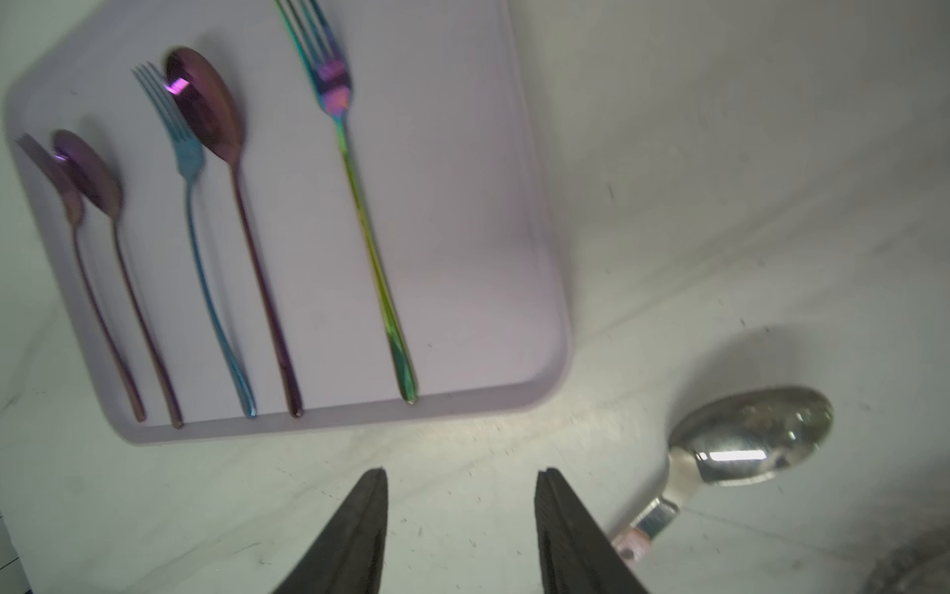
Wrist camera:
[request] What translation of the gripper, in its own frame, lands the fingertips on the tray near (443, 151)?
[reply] 0.013 m left, 0.074 m up, 0.121 m forward
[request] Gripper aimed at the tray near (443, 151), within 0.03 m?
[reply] no
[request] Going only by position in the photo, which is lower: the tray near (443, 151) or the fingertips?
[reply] the fingertips
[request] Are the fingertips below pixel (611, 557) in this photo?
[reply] no
